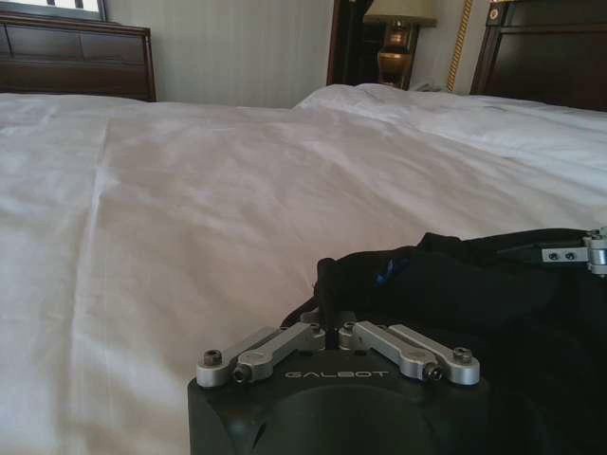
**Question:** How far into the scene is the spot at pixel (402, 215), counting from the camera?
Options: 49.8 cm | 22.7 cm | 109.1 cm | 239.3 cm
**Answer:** 49.8 cm

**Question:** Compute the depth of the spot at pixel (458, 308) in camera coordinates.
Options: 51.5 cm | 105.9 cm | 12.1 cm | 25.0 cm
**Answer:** 25.0 cm

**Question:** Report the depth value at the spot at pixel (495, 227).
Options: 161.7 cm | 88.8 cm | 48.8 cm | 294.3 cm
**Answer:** 48.8 cm

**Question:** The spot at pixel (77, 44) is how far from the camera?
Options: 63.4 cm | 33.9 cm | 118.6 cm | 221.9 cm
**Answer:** 221.9 cm

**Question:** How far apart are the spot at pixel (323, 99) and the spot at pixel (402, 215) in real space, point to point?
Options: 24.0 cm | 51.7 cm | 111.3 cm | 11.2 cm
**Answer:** 111.3 cm

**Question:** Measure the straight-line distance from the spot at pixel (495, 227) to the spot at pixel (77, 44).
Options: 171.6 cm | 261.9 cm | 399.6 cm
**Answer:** 261.9 cm

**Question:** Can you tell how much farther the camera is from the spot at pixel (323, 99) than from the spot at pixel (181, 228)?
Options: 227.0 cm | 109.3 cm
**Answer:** 109.3 cm

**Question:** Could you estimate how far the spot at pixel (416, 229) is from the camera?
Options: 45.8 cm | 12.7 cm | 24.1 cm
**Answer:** 45.8 cm

